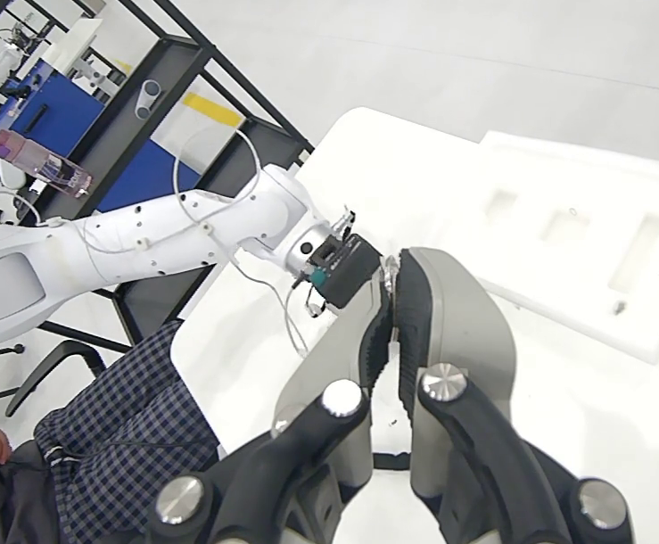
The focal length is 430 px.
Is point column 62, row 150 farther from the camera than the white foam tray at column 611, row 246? yes
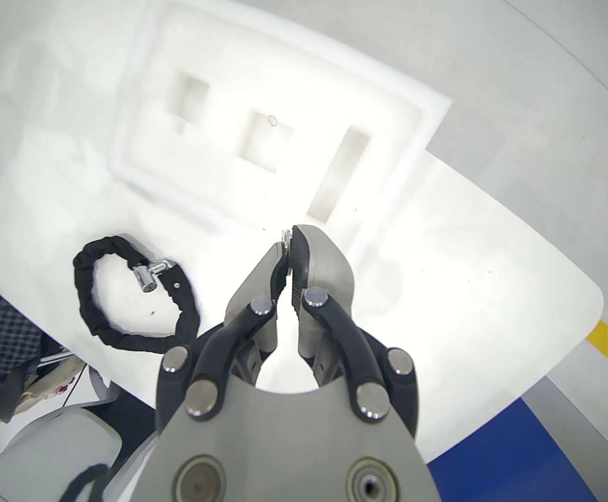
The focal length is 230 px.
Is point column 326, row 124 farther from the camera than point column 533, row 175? no
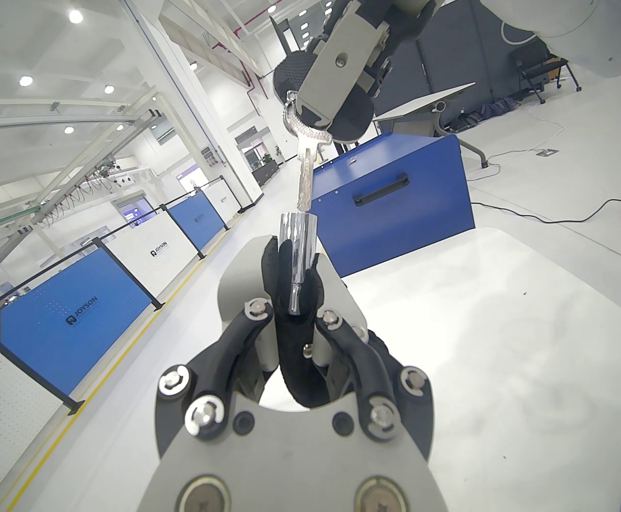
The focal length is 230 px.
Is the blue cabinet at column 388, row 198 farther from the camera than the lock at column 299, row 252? yes
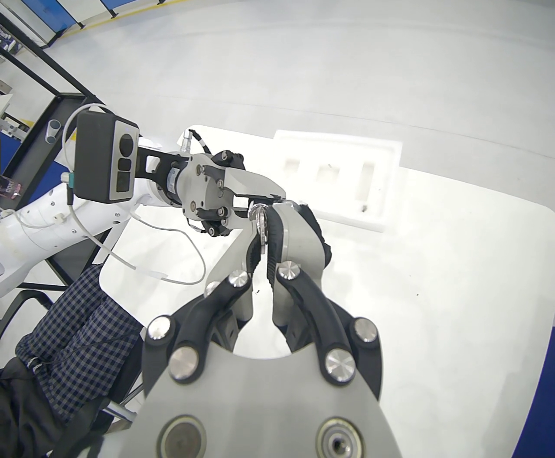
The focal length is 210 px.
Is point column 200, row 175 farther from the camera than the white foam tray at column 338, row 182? no
